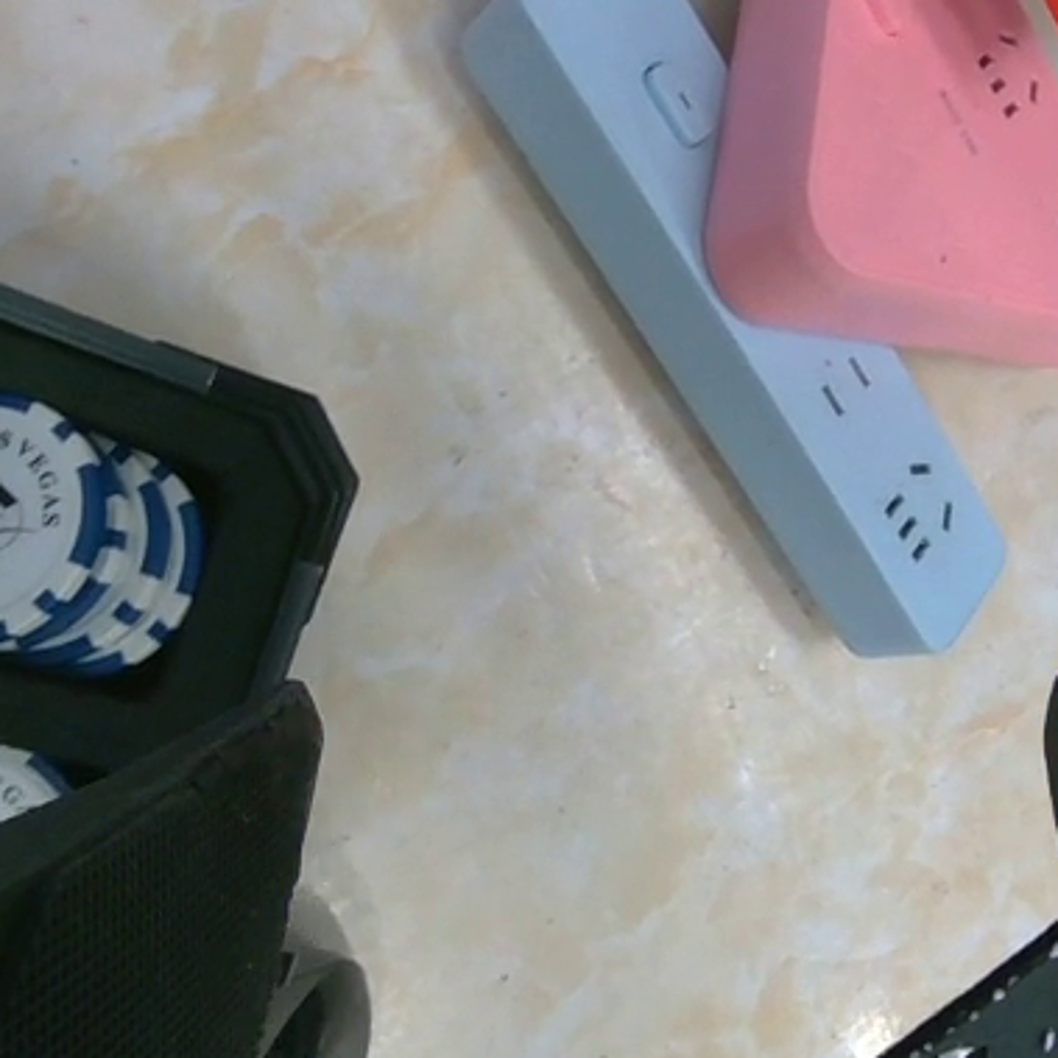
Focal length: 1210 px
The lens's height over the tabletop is 26.6 cm.
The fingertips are 13.2 cm off the tabletop.
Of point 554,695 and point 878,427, point 878,427 is higher.
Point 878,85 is 5.3 cm above the tabletop.
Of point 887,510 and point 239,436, point 887,510 is lower.
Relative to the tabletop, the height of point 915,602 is 3.7 cm.
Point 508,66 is 2.6 cm above the tabletop.
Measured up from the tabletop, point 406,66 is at 0.0 cm.
